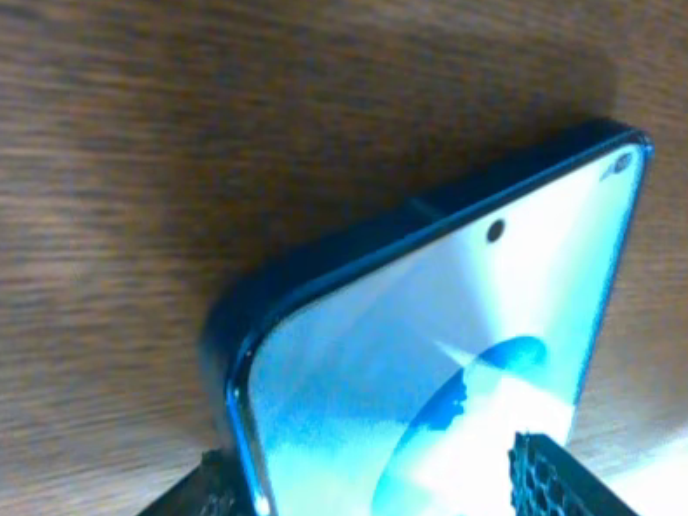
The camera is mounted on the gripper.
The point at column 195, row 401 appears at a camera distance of 90 mm.
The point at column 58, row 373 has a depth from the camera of 78 mm.
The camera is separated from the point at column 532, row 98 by 85 mm.
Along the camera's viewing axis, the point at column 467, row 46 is 76 mm out.
